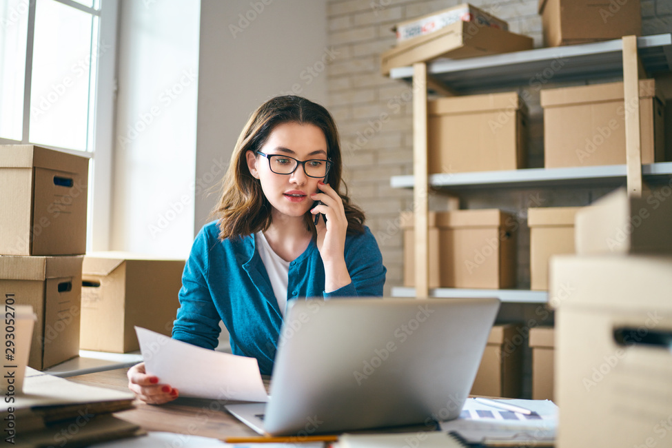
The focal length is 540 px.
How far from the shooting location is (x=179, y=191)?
7.02 ft

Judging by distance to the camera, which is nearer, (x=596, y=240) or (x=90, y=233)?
(x=596, y=240)

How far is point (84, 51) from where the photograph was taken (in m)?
2.13

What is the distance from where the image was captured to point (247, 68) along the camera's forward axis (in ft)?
7.77

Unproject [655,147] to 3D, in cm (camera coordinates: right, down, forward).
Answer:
(113, -27, 190)

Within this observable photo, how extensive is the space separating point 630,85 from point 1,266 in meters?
2.05

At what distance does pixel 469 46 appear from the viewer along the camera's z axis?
2.02 metres

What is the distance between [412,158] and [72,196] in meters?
1.60

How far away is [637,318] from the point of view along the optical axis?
1.51ft

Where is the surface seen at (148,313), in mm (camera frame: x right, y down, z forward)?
(-612, 294, 1766)

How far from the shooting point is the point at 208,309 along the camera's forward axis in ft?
4.40

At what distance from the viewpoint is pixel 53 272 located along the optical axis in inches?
58.2

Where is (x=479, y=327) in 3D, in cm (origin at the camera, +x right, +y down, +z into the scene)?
(20, 14, 73)

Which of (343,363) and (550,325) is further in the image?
(550,325)

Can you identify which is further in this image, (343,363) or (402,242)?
(402,242)

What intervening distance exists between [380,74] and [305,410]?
7.63ft

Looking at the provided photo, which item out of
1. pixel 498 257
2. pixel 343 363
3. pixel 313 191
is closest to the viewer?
pixel 343 363

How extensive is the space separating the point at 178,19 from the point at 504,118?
53.0 inches

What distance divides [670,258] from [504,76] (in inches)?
81.1

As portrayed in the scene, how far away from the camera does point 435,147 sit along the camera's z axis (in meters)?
2.19

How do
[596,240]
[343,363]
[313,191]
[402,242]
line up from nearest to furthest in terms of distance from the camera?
[596,240] < [343,363] < [313,191] < [402,242]

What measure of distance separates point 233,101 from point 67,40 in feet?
2.15

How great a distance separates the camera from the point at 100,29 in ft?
7.15
